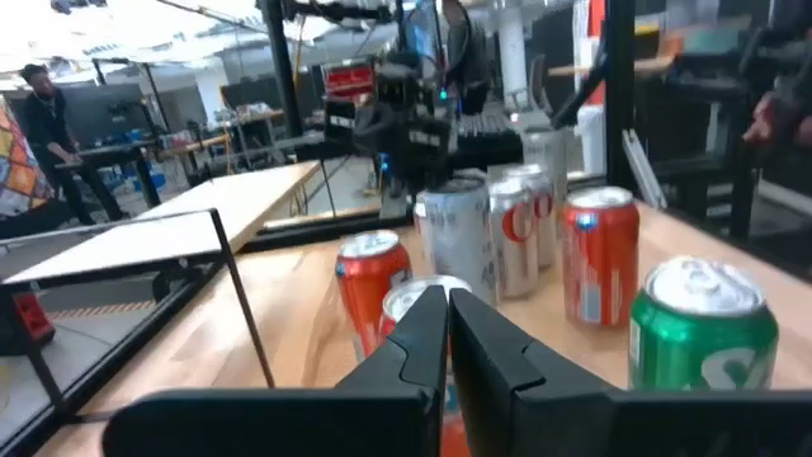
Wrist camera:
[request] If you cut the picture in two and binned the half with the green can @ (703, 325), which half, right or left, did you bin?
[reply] right
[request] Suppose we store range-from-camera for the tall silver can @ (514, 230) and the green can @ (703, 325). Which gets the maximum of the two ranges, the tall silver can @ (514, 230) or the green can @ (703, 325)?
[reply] the tall silver can
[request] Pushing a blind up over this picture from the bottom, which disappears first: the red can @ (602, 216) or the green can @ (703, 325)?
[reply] the green can
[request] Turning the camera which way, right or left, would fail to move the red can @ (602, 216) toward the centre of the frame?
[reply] left
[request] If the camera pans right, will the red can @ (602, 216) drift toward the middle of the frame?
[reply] yes
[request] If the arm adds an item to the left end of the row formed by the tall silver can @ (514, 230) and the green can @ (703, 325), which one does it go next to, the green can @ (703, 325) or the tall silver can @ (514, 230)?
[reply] the tall silver can
